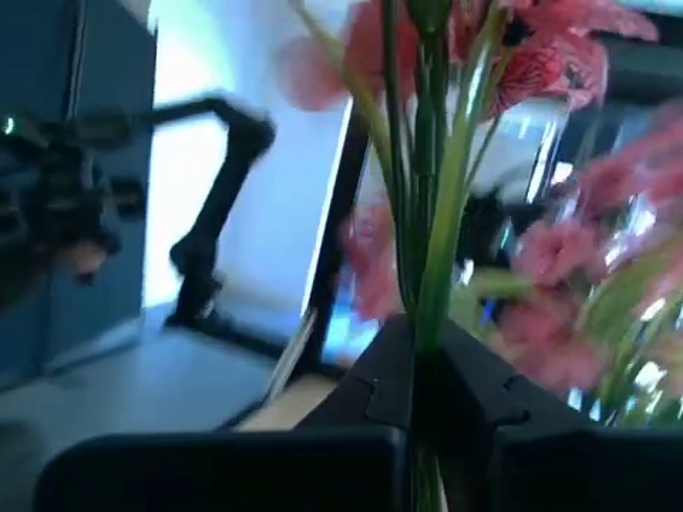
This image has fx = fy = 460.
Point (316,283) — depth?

0.746 meters.

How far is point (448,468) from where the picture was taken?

0.081 meters.

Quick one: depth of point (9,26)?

1.595 meters.

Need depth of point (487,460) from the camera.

0.060 meters.

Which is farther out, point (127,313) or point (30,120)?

Point (127,313).

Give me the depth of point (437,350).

0.088 meters.

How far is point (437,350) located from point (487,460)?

0.029 meters.

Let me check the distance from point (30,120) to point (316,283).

0.467 meters.

